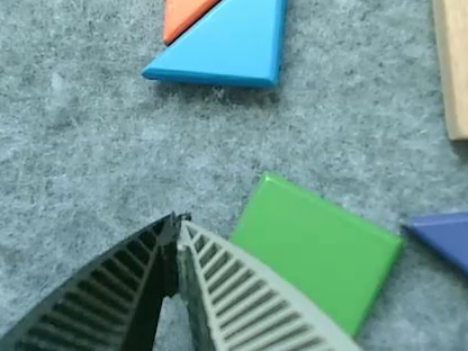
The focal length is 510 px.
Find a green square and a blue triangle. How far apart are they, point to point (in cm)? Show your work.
Green square: at (336, 257), depth ≈ 11.8 cm
Blue triangle: at (232, 47), depth ≈ 12.5 cm
Offset in the image plane ≈ 5.5 cm
Depth offset = 12.5 - 11.8 = 0.7 cm
Total distance = √(offset in the image plane² + depth offset²) = √(5.5² + 0.7²) = 5.5 cm
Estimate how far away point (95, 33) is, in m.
0.14
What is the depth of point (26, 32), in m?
0.14
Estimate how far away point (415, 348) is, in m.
0.12
